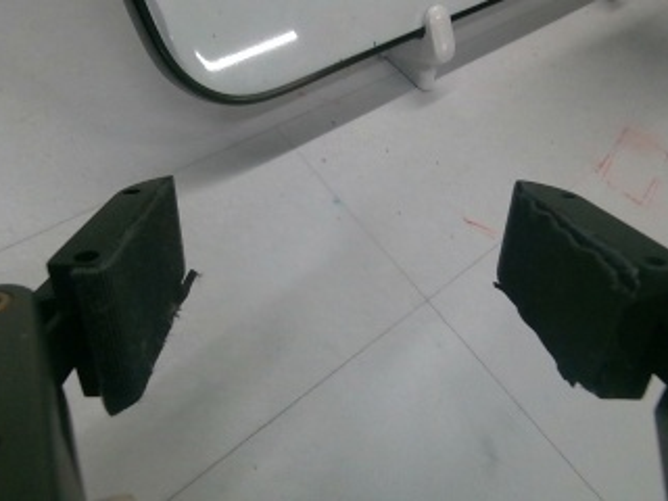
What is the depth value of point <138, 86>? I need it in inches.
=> 7.3 in
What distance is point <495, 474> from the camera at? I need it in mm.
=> 138 mm
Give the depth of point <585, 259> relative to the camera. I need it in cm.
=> 8.2 cm
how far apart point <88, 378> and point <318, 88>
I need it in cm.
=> 16.4 cm
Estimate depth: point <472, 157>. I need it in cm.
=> 20.2 cm
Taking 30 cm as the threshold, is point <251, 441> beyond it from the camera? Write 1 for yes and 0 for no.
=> 0
